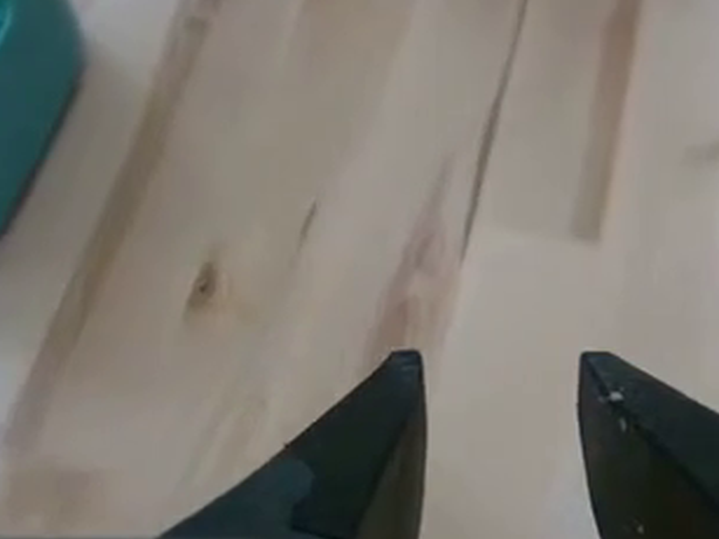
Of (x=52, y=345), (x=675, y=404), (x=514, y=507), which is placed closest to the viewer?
(x=675, y=404)

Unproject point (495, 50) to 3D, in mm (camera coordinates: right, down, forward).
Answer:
(52, -83, 283)

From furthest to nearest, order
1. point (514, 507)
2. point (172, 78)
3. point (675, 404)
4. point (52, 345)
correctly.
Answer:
point (172, 78) > point (52, 345) > point (514, 507) > point (675, 404)

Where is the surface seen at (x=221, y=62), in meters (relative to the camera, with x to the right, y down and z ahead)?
(-0.053, -0.081, 0.300)

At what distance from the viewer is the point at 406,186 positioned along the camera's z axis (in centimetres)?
26.8

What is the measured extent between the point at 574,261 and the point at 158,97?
0.169m

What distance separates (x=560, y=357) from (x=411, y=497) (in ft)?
0.522

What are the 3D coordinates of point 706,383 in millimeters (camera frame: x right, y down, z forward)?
(108, 35, 227)

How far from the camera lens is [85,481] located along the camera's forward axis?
0.247 metres

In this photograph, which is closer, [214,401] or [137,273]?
[214,401]

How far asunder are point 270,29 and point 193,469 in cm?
16.9

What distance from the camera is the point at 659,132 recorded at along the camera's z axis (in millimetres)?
260

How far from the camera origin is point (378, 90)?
0.933 ft

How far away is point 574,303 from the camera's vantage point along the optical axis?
0.796 ft

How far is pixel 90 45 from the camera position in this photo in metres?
0.312

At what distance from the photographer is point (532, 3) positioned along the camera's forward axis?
28.9cm

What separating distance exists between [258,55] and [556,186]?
127 millimetres

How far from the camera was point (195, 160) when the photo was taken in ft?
0.935

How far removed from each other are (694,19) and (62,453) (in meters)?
0.270

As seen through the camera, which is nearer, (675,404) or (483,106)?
(675,404)

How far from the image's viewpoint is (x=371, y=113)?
28.1 cm

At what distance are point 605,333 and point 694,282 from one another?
0.035 meters
